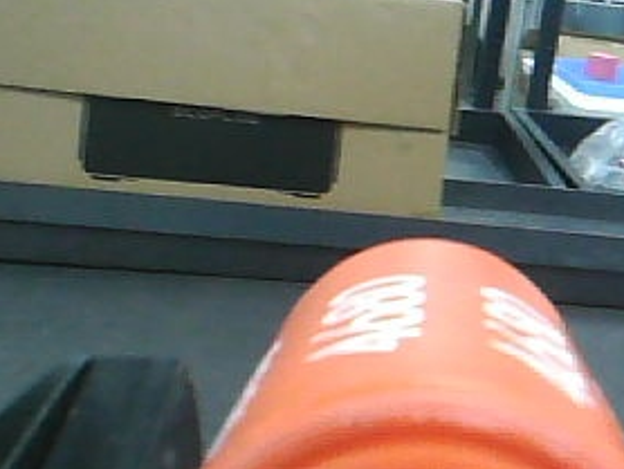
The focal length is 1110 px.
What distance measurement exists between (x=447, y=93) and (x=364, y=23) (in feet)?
0.33

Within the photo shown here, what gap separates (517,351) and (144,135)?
917 millimetres

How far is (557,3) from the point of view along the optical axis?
73.98 inches

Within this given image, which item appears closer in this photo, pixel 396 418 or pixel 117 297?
pixel 396 418

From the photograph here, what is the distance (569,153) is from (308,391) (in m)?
1.71

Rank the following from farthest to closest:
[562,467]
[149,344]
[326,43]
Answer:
1. [326,43]
2. [149,344]
3. [562,467]

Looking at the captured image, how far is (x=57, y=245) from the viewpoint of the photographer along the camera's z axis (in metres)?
1.01

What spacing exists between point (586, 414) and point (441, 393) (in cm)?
1.4

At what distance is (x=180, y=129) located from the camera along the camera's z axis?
39.58 inches

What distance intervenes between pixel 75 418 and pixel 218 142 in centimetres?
92.2

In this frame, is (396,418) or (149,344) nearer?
(396,418)

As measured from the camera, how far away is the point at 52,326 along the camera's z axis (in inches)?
36.31

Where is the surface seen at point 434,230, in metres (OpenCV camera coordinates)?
(0.112, -0.004, 1.019)

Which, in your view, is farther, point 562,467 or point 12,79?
point 12,79

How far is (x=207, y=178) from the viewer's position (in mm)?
1020

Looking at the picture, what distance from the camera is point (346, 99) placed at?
3.303 ft

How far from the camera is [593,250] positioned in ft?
3.44

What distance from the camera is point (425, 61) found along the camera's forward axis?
1004 millimetres

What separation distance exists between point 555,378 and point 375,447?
0.080 ft

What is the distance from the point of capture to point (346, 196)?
3.400ft

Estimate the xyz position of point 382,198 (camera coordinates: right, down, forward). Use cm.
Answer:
(6.6, -3.3, 104.1)

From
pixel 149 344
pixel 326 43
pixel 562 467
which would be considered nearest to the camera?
pixel 562 467

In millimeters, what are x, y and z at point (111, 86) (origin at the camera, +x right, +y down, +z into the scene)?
(-177, -131, 986)
